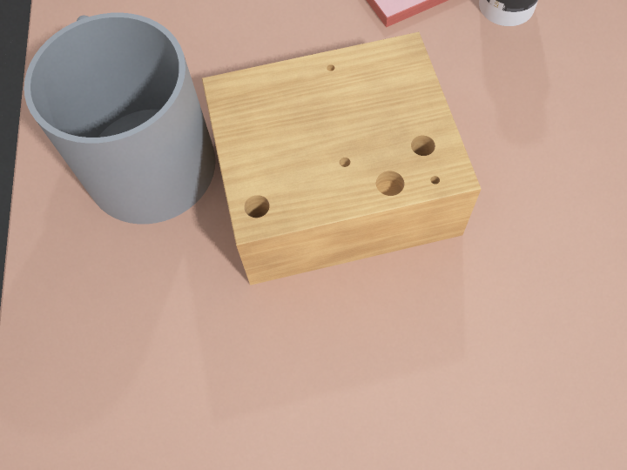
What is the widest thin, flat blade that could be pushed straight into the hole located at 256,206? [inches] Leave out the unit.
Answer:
0.6
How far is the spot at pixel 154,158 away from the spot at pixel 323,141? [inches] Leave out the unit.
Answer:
3.9
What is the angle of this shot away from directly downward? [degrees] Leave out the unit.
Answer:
25
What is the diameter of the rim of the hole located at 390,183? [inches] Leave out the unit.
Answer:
0.6
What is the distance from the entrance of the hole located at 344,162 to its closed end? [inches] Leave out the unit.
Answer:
0.2
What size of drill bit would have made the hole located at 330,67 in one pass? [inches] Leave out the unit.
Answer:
0.2
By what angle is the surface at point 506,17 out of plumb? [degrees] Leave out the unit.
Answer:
0
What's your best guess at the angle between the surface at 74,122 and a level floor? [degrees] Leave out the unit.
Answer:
90
